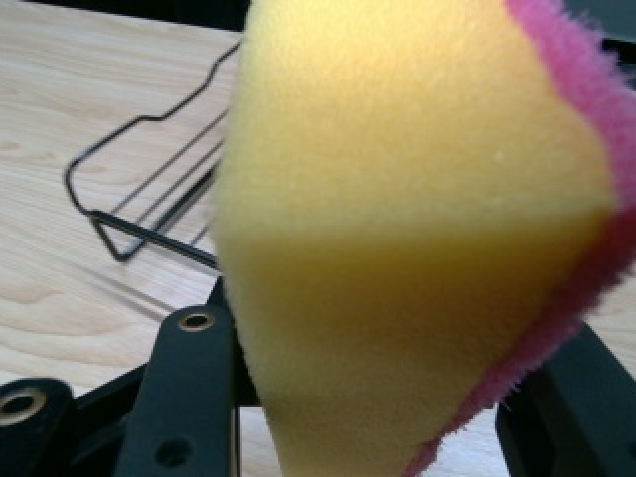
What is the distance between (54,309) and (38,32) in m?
0.404

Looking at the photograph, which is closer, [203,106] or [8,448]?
[8,448]

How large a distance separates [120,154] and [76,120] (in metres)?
0.071

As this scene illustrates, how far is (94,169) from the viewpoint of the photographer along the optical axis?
12.15 inches

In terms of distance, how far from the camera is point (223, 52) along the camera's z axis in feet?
1.407

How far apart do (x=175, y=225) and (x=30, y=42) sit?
1.170 feet

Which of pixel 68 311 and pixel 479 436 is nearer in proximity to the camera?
pixel 479 436

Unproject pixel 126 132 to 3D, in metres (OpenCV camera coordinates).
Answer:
(-0.151, -0.084, 0.338)

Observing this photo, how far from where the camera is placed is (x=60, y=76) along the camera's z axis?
0.406 metres

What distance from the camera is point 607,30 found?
1316mm

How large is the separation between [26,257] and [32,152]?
11.4cm

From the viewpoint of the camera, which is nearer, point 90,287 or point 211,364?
point 211,364

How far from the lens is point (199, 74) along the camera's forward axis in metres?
0.399

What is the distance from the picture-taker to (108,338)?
8.52 inches

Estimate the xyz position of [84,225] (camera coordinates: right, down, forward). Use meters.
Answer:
(-0.147, -0.008, 0.270)

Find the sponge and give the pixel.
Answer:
(412, 239)

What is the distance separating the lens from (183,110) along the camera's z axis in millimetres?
358

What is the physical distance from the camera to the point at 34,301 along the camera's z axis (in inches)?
9.18
